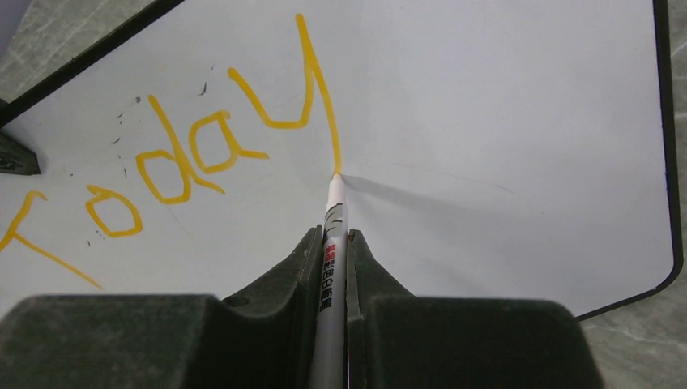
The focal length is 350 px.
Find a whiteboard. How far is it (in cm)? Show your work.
Position in the image: (492, 101)
Edge pixels: (39, 157), (663, 157)
Size in the image = 663 - 39 = 624 px
Real size ~ 32.4 cm
Depth = focal length * real size / size in the image = 350 * 32.4 / 624 = 18.2 cm
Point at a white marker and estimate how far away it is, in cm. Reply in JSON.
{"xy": [327, 366], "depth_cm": 7.9}
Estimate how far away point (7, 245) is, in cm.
20.2
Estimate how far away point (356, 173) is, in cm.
18.6
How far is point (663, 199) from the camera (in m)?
0.20
